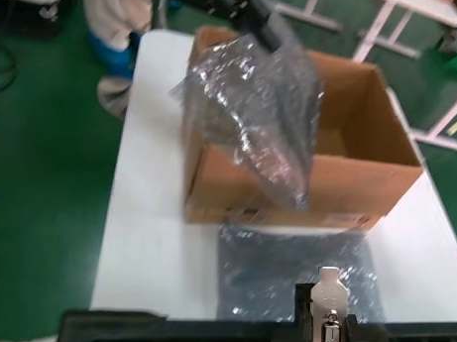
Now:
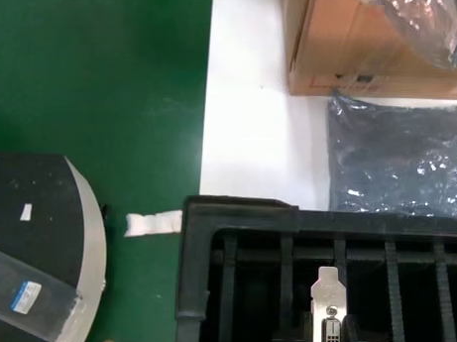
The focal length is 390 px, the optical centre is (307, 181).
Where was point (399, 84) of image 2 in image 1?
[280, 216]
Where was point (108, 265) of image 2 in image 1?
out of view
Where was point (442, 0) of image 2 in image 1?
[290, 166]
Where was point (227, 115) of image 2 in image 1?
[125, 241]
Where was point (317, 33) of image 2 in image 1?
[209, 177]
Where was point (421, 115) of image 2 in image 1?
[298, 241]
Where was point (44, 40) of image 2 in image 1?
out of view
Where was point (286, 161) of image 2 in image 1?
[179, 283]
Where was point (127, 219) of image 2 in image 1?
out of view
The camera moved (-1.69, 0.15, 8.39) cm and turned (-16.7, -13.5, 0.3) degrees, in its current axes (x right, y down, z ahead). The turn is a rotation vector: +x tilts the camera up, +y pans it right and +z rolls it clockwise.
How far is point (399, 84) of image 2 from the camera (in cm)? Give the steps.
Same point in image 1: (280, 216)
Lens distortion: small
Without the rotation = (280, 216) rotated by (16.7, 13.5, -0.3) degrees = (373, 100)
Shift in x = 373 − 399 = -26 px
Pixels from centre = 373 − 307 = 66 px
Depth = (focal length × move right − pixels from centre × move ahead) / shift = (390 × (-1.69) − 66 × 8.39) / (-26) = (-659.1 − 553.74) / (-26) = -1212.84 / (-26) = 46.6 cm
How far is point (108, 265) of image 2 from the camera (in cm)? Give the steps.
Same point in image 1: out of view, so can't triangulate
Depth by eye ≈ 92.9 cm
